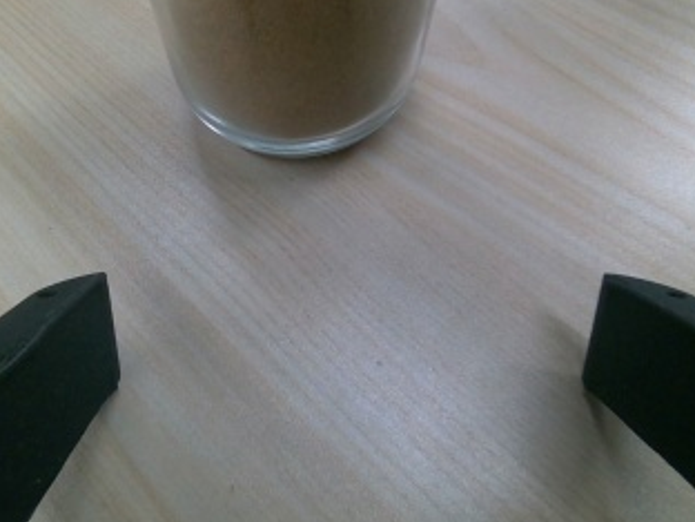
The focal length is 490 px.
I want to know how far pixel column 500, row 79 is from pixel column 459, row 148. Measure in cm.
3.8 cm
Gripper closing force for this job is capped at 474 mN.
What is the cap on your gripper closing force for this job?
The closing force is capped at 474 mN.
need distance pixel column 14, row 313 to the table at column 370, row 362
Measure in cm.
8.7 cm
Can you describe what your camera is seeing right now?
A clear glass container holding something brown stands on a light wood-grain surface, with my two black gripper fingers at the left and right edges.
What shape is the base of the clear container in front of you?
Round
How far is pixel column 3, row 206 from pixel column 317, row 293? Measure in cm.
10.8 cm
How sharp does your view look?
Somewhat soft and grainy
